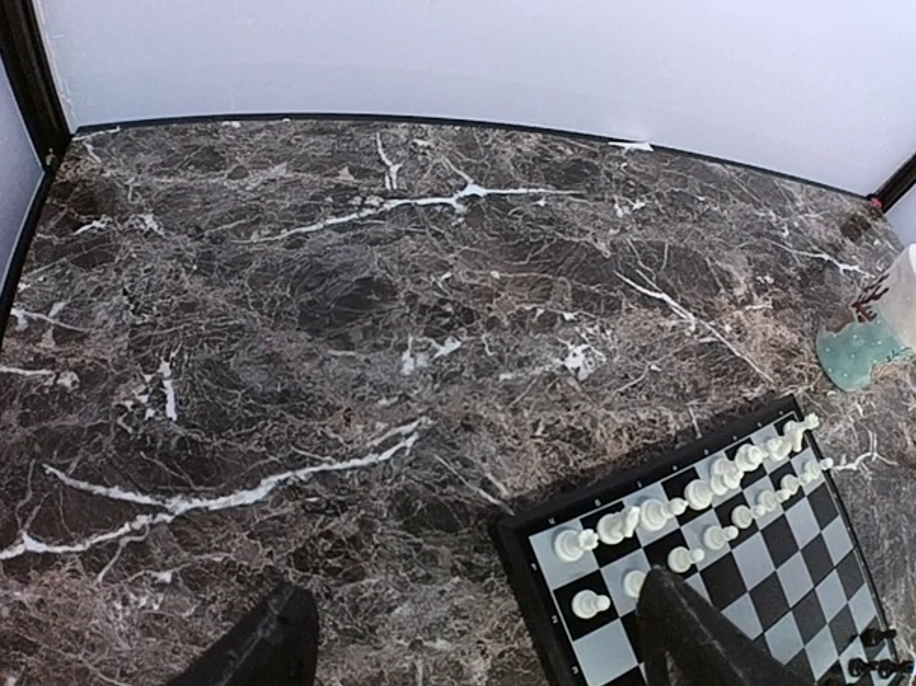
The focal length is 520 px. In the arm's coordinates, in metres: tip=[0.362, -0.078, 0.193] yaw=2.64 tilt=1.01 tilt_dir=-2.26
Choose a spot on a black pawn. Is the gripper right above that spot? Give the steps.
Black pawn: pixel (871, 636)
Spot straight below the gripper: (384, 618)
Offset right in the image ≈ 0.362 m
Offset up in the image ≈ -0.061 m
Image right, in the arm's axes = (cos(yaw), sin(yaw)) = (cos(2.64), sin(2.64)) = (-0.877, 0.481)
Image up, in the arm's axes = (-sin(yaw), cos(yaw)) = (-0.481, -0.877)
Move = offset right × image right + offset up × image up = 0.362 × (-0.877, 0.481) + (-0.061) × (-0.481, -0.877) = (-0.288, 0.228) m
Goal = tip + move = (0.362, -0.078) + (-0.288, 0.228) = (0.074, 0.150) m
Distance to move = √((-0.288)² + 0.228²) = 0.367 m
Lined up (within 0.02 m)? 0.367 ≥ 0.02, so no
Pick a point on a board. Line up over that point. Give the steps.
Board: pixel (791, 580)
Spot straight below the gripper: (384, 618)
Offset right in the image ≈ 0.273 m
Offset up in the image ≈ 0.001 m
Image right, in the arm's axes = (cos(yaw), sin(yaw)) = (cos(2.64), sin(2.64)) = (-0.877, 0.481)
Image up, in the arm's axes = (-sin(yaw), cos(yaw)) = (-0.481, -0.877)
Move = offset right × image right + offset up × image up = 0.273 × (-0.877, 0.481) + 0.001 × (-0.481, -0.877) = (-0.240, 0.130) m
Goal = tip + move = (0.362, -0.078) + (-0.240, 0.130) = (0.122, 0.052) m
Distance to move = √((-0.240)² + 0.130²) = 0.273 m
Lined up before moving (within 0.02 m)? 0.273 ≥ 0.02, so no
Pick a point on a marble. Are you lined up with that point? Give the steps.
Marble: pixel (307, 349)
Spot straight below the gripper: (384, 618)
Offset right in the image ≈ -0.056 m
Offset up in the image ≈ 0.154 m
Image right, in the arm's axes = (cos(yaw), sin(yaw)) = (cos(2.64), sin(2.64)) = (-0.877, 0.481)
Image up, in the arm's axes = (-sin(yaw), cos(yaw)) = (-0.481, -0.877)
Move = offset right × image right + offset up × image up = -0.056 × (-0.877, 0.481) + 0.154 × (-0.481, -0.877) = (-0.025, -0.162) m
Goal = tip + move = (0.362, -0.078) + (-0.025, -0.162) = (0.337, -0.240) m
Distance to move = √((-0.025)² + (-0.162)²) = 0.164 m
Lined up (within 0.02 m)? 0.164 ≥ 0.02, so no
